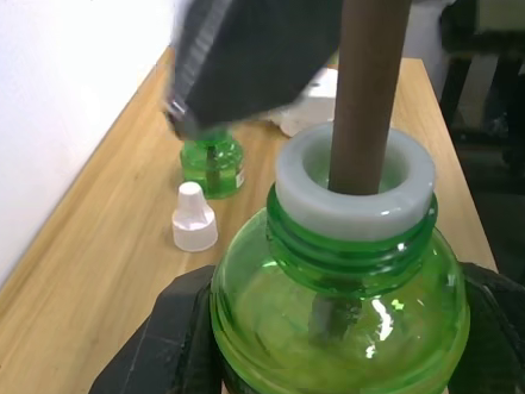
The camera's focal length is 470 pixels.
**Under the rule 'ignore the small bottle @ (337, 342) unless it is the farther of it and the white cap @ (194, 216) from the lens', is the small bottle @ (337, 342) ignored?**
yes

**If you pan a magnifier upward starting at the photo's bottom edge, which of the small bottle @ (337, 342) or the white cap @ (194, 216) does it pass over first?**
the small bottle

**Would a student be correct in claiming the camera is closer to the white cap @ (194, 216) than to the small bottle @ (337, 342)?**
no

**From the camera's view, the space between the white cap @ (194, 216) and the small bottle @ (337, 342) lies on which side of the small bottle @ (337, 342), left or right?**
left

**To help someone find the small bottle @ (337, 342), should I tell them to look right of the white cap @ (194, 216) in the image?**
yes

